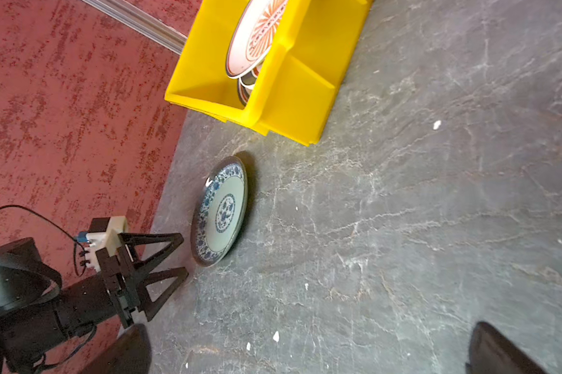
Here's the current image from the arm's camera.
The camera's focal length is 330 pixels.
[request] What is the distance between the camera and the yellow plastic bin at (288, 107)? Reply in plain English.
[reply] 13.0 in from the camera.
[request] left or right for the yellow plastic bin at (288, 107)
Reply in plain English.
[reply] Confirmed: left.
[request] Measure the gap from the fingertips to the blue-patterned plate at (220, 208). Reply in plain English.
[reply] 16.8 in.
